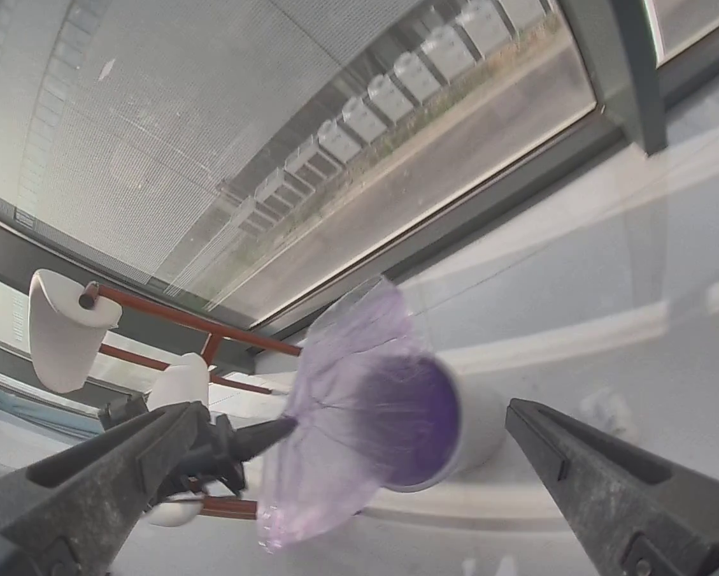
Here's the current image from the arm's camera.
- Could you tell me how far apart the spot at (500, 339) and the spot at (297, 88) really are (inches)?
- about 25.7 in
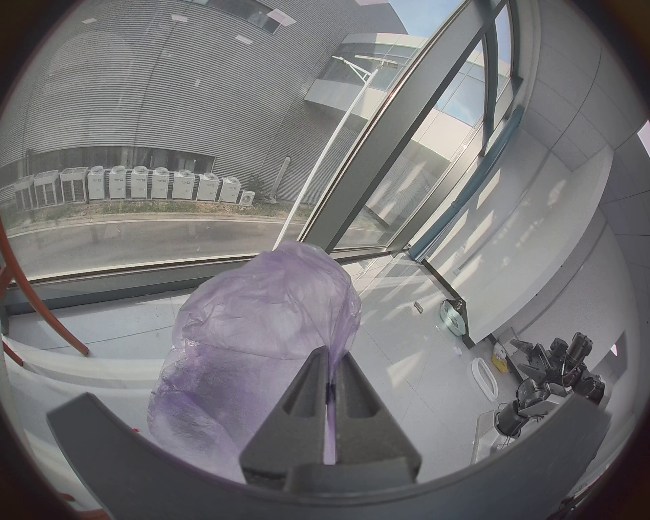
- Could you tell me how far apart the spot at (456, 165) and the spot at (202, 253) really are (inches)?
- about 92.0 in
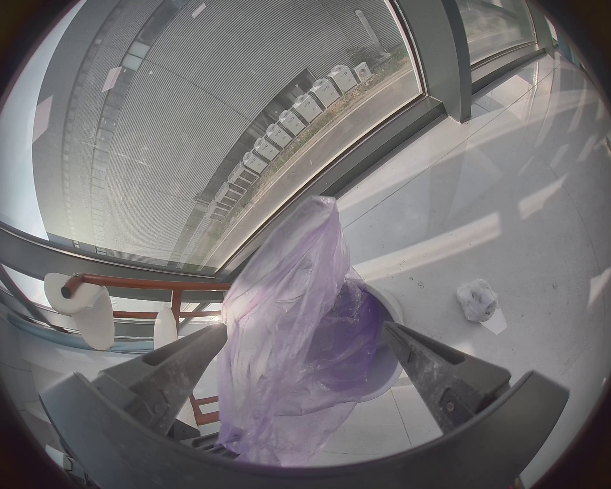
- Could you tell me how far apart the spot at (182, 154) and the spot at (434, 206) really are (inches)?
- about 28.1 in
